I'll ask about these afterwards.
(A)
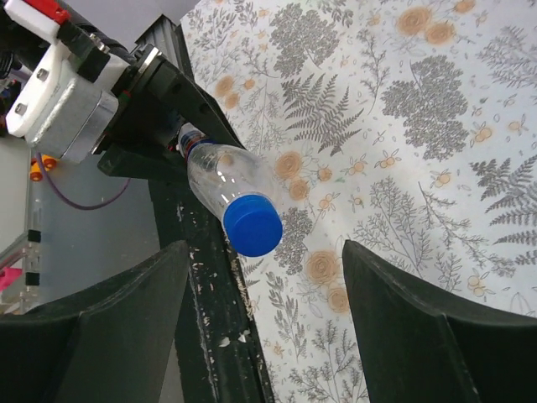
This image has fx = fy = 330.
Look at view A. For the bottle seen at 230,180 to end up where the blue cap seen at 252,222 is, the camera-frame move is 15 mm right, 25 mm down and 27 mm back.
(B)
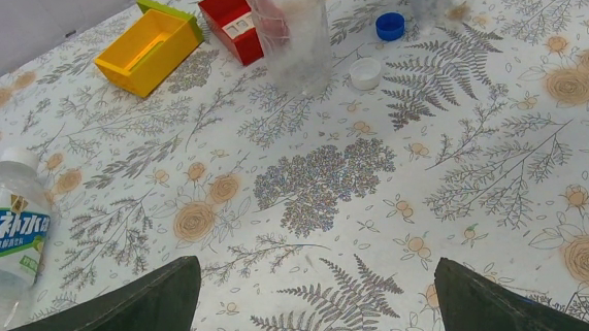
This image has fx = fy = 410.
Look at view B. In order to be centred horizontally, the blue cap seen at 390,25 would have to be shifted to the left.
